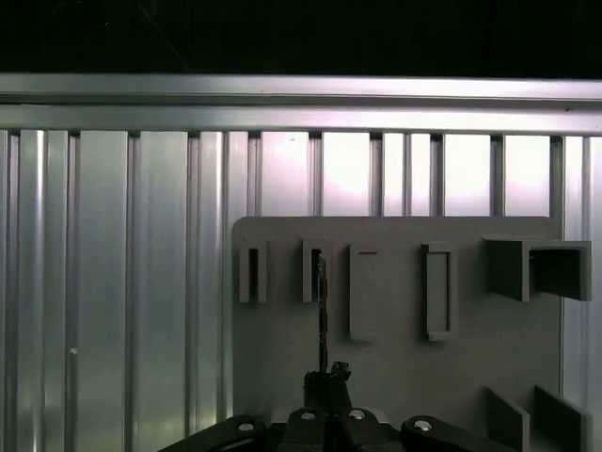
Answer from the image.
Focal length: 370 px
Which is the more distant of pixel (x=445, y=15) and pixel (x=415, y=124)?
pixel (x=445, y=15)
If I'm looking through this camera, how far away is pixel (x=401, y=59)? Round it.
about 104 centimeters
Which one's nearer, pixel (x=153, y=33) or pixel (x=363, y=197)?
pixel (x=363, y=197)
